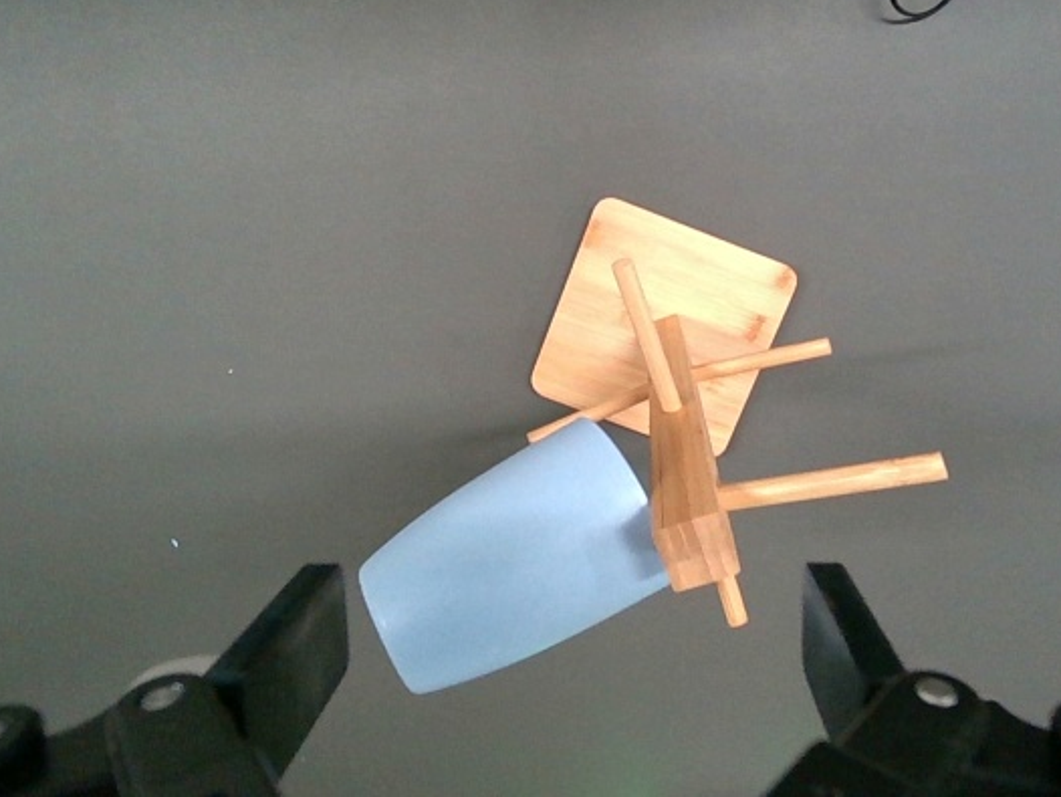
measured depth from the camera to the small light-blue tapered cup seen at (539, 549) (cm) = 29.0
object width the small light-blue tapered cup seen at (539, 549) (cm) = 6.9
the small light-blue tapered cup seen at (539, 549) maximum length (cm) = 10.9
